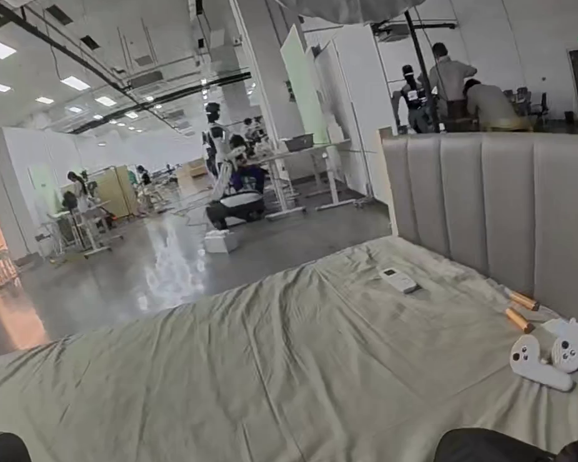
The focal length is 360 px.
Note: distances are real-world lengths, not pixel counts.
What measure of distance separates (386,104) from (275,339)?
239.0 cm

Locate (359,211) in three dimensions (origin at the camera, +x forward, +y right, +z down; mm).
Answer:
(3661, 735, -209)

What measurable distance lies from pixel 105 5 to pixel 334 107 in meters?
5.869

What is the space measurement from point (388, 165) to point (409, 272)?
40.2cm

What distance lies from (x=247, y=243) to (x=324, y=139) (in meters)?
1.447

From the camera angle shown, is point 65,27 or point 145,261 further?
point 65,27

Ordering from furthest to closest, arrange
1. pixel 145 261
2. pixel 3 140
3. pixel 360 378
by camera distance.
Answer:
pixel 3 140 → pixel 145 261 → pixel 360 378

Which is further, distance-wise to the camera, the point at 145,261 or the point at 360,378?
the point at 145,261

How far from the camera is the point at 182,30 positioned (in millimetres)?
7198

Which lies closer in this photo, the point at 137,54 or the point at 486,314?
the point at 486,314

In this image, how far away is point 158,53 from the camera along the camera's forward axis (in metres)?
7.229

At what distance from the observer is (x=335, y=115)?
411.0 cm

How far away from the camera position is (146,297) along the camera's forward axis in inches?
107.69

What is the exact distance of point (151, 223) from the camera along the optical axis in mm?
6342

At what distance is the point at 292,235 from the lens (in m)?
3.410

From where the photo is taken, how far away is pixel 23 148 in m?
5.977

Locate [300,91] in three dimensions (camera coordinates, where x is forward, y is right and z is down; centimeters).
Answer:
(438.2, 18.3, -179.6)

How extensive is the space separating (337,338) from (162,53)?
8377mm

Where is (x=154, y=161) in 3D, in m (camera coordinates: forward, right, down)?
(7.227, -2.864, -1.559)

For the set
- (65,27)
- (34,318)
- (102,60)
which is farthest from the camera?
(102,60)

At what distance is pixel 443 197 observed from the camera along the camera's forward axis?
93.1 centimetres

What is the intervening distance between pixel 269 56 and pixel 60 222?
16.721 feet

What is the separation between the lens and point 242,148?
4.305m
